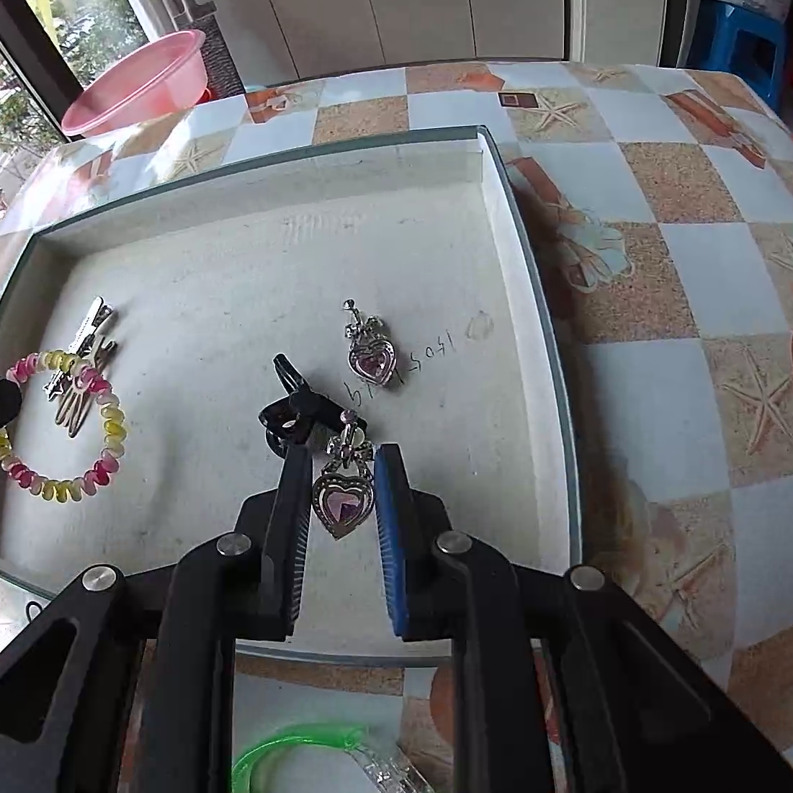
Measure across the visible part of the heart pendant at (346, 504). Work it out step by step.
Actual size ≈ 1.8 cm
Endpoints: (323, 473), (361, 523)
Size in the image = √((361 - 323)² + (523 - 473)²) = 63 px
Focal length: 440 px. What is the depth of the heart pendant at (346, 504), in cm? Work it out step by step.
Distance = focal length × actual size / size in the image = 440 × 1.8 / 63 = 12.6 cm
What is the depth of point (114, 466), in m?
0.164
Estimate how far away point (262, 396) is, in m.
0.178
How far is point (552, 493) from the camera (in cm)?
12.1
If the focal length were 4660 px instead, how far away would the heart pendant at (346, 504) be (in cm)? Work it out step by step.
Distance = focal length × actual size / size in the image = 4660 × 1.8 / 63 = 133.1 cm
